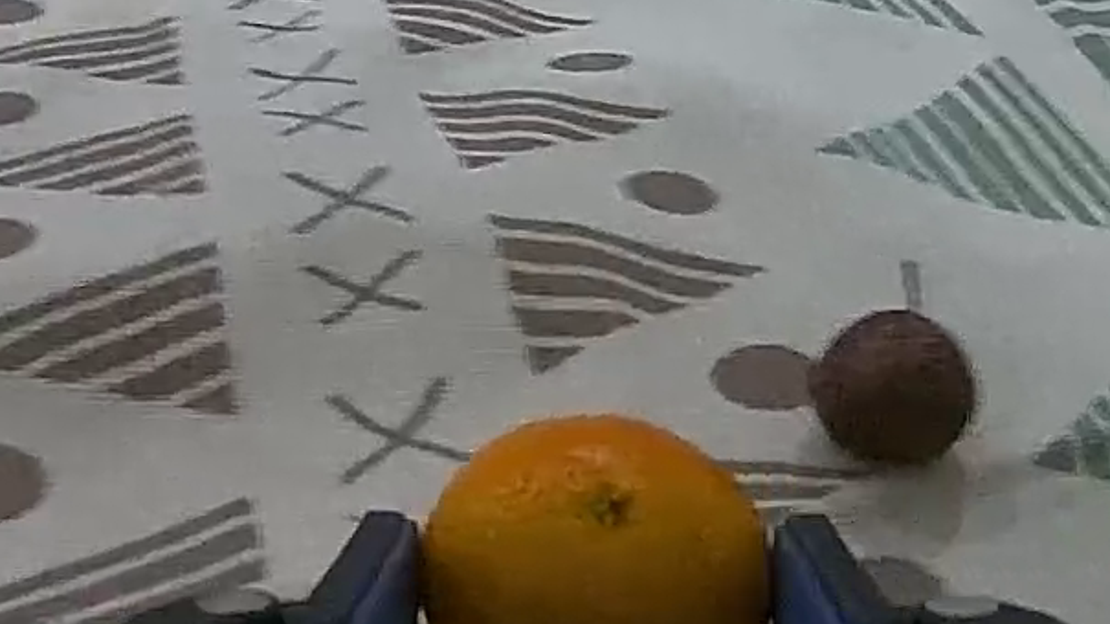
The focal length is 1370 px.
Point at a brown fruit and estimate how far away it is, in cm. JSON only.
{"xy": [887, 384], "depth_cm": 20.3}
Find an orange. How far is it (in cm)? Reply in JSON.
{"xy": [591, 557], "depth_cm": 14.3}
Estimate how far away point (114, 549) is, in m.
0.177
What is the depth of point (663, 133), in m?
0.275
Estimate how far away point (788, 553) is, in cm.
14.1
